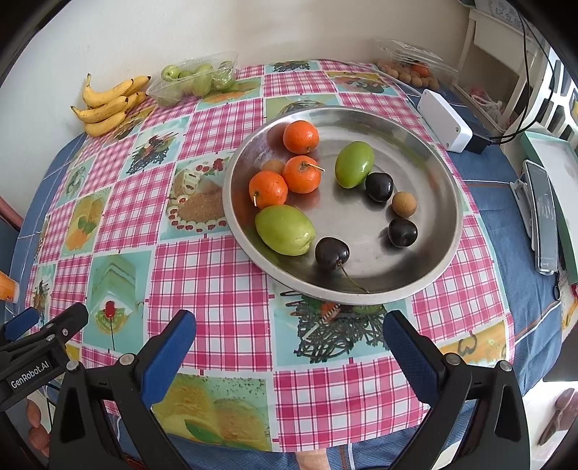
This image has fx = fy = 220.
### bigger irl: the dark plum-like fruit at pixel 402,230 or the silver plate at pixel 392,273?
silver plate

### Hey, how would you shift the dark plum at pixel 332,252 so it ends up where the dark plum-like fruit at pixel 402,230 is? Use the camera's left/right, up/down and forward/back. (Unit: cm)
right: 6.4, then up: 1.8, then forward: 0.1

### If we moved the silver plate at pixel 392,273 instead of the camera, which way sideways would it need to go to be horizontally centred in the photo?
left

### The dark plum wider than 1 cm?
yes

